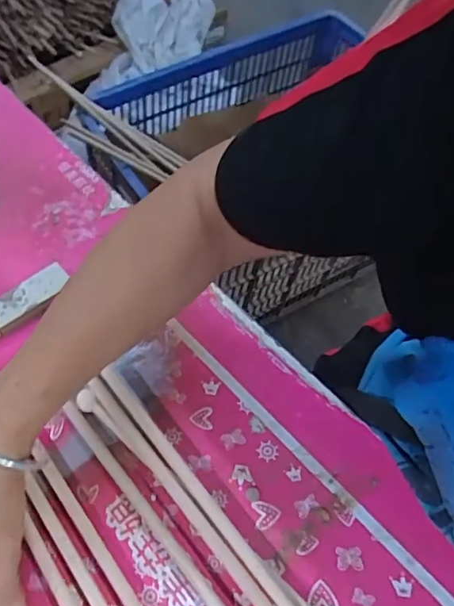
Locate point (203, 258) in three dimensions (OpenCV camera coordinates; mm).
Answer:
(-19, -27, 346)

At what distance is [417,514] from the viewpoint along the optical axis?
398 mm

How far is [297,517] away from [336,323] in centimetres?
81.1

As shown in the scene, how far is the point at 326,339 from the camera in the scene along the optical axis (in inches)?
47.01

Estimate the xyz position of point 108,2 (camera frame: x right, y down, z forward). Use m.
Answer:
(-0.357, -0.862, 1.502)

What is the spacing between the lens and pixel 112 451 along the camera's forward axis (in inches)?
15.58

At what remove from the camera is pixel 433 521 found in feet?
1.28

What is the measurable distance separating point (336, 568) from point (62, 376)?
243 millimetres

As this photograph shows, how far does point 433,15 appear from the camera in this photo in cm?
23.8

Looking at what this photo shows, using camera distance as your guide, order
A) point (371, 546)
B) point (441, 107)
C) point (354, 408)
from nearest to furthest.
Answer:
point (441, 107), point (371, 546), point (354, 408)

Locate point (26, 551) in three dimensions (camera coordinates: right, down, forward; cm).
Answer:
(-15.1, 18.8, 34.9)

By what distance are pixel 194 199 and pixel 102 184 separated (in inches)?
9.97

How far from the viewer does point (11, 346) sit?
43.3cm

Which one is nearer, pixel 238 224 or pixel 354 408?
pixel 238 224

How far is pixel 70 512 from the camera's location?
1.199 feet

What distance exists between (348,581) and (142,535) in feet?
0.50

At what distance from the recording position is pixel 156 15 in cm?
140.2

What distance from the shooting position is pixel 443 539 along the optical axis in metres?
0.39

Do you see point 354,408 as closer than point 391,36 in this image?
No

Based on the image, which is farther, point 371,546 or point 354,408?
point 354,408

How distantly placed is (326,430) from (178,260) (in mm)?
200

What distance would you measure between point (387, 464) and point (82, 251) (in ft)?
1.09

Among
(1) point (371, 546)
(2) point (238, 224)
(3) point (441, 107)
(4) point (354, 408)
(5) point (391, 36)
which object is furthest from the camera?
(4) point (354, 408)
